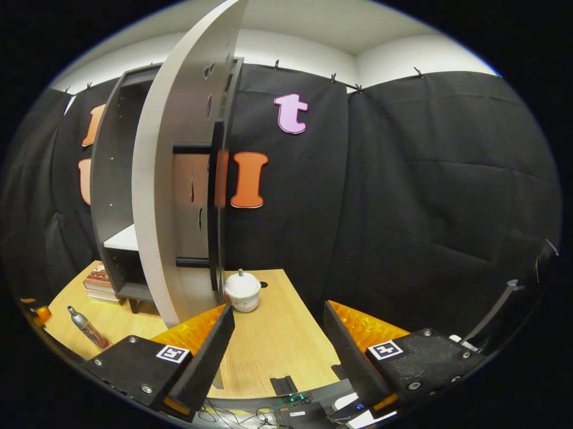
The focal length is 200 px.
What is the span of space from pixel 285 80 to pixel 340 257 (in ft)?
3.997

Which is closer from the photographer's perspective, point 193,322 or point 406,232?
point 193,322

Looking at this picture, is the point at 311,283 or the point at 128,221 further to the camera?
the point at 311,283

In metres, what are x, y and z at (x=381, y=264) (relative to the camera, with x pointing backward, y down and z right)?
(-0.808, 0.266, 0.456)

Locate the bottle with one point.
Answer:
(86,326)

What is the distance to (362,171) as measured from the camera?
0.973 metres

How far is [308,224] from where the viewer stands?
1.037 meters

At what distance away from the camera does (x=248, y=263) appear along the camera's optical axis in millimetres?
966

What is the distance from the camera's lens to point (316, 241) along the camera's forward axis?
107.7cm

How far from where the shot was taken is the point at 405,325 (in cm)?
58.7

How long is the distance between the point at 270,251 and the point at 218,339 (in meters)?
0.905

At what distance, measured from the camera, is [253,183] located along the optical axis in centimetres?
87.8

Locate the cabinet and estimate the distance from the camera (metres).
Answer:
(116, 196), 0.413 metres

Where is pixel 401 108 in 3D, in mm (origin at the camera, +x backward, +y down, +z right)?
(-674, -592, 578)

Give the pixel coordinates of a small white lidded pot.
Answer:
[242, 291]

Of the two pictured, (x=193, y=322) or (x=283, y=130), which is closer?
(x=193, y=322)

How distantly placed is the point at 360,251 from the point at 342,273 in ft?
0.697

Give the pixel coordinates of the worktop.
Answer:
[274,351]

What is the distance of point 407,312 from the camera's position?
601 millimetres

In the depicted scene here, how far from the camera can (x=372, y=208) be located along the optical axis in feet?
2.952

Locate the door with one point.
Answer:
[173, 196]

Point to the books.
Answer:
[98,285]

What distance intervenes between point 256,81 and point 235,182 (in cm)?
64.4
